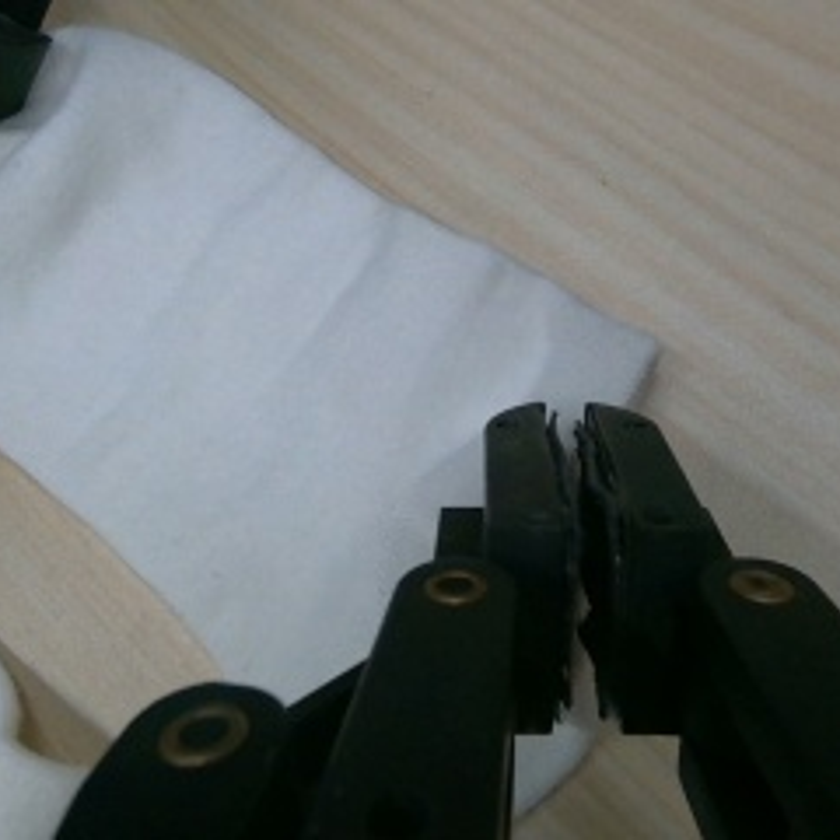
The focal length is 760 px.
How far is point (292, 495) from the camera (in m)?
0.134
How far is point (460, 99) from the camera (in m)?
0.152
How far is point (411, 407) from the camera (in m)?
0.136
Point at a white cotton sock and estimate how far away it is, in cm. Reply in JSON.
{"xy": [229, 344], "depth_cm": 14.3}
